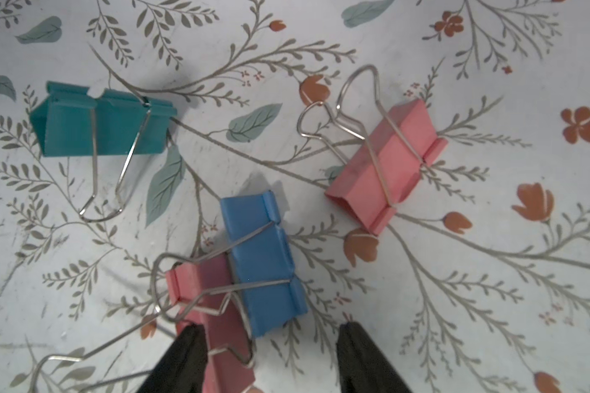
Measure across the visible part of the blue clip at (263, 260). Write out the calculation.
True size ≈ 2.6 cm
Opposite edges: (231, 271), (291, 252)
Size in the image = √((291 - 231)² + (271 - 252)²) = 63 px
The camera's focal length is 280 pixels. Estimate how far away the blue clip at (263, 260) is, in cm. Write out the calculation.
Distance = focal length · true size / size in the image = 280 · 2.6 / 63 = 11.6 cm
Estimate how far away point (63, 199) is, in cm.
15.0
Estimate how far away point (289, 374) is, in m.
0.12
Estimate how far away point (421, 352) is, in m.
0.11
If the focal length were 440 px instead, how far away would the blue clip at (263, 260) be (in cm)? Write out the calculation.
Distance = focal length · true size / size in the image = 440 · 2.6 / 63 = 18.2 cm
